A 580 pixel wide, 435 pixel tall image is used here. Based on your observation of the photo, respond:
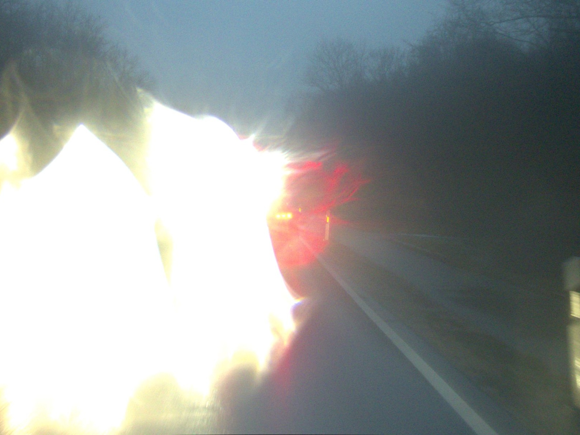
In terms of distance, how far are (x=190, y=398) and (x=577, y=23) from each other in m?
26.4

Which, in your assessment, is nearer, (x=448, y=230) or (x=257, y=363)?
(x=257, y=363)

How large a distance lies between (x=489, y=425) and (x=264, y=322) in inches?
604

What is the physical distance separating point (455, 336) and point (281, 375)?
31.5 feet

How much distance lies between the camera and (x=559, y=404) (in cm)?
937

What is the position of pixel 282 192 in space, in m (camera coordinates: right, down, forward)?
(-0.14, -0.48, 23.94)

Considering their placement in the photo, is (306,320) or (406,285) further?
(306,320)

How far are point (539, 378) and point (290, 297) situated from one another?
42.8 feet

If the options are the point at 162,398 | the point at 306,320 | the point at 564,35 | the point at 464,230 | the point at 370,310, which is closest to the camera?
the point at 162,398

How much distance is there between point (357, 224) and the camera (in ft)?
144

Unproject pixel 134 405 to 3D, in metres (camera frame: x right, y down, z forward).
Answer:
(-1.15, 1.38, 9.17)

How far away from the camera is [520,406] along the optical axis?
9.15 m

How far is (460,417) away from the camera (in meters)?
8.86

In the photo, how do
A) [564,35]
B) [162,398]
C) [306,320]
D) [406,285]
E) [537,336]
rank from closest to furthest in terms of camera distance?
[537,336] → [162,398] → [406,285] → [306,320] → [564,35]

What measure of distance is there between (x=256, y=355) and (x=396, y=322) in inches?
347

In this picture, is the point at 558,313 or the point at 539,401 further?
the point at 539,401

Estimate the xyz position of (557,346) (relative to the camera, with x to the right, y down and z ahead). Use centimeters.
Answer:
(190, 91, 886)

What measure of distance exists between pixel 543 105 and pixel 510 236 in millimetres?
38980

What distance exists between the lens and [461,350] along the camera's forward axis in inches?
516

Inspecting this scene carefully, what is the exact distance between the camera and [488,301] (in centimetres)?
889

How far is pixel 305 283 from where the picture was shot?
2378 cm

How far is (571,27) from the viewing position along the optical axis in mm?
33656

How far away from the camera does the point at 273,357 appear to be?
2357cm
